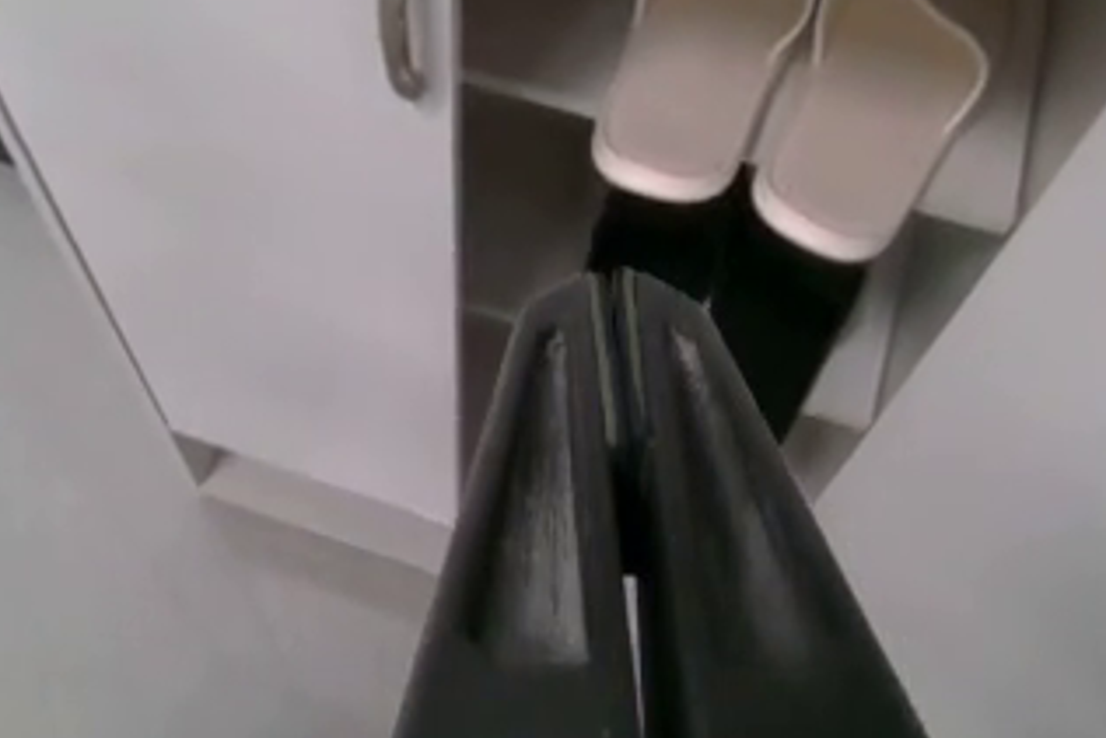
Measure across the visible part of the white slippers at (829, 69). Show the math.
True size ≈ 18.8 cm
Edge pixels: (637, 3), (968, 117)
Apparent size = √((968 - 637)² + (117 - 3)²) = 350 px
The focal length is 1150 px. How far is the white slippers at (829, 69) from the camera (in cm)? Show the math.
Depth = focal length × true size / apparent size = 1150 × 18.8 / 350 = 61.8 cm
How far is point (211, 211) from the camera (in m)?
0.693
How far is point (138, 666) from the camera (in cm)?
112.9
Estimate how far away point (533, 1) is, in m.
0.653
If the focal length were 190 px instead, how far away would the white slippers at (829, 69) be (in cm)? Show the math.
Depth = focal length × true size / apparent size = 190 × 18.8 / 350 = 10.2 cm
